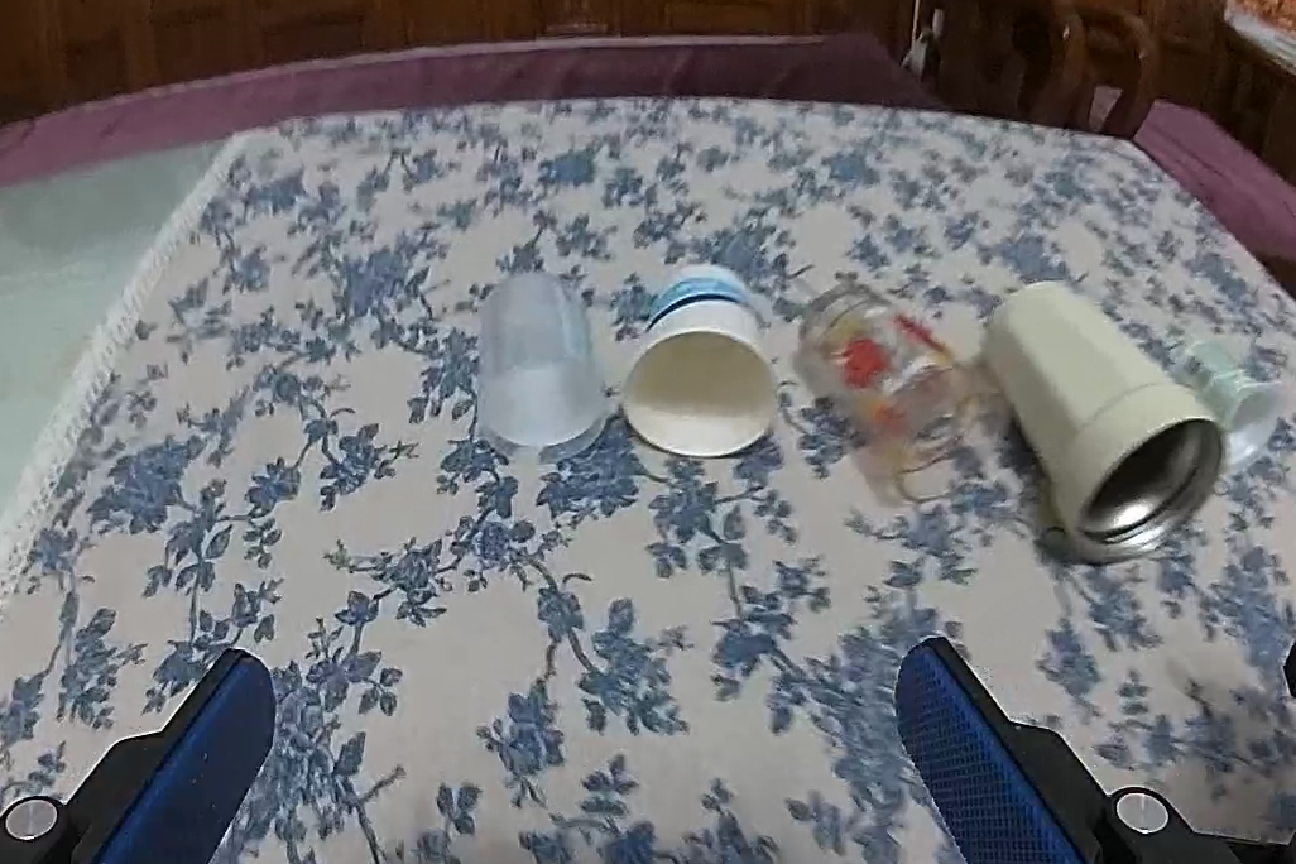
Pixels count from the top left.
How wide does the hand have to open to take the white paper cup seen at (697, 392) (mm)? 60 millimeters
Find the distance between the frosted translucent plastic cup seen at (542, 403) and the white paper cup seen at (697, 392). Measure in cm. 8.2 centimeters
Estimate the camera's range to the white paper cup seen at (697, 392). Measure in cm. 35.4 centimeters
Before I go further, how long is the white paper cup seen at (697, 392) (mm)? 98 millimeters
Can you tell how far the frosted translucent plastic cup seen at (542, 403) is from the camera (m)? 0.391 meters
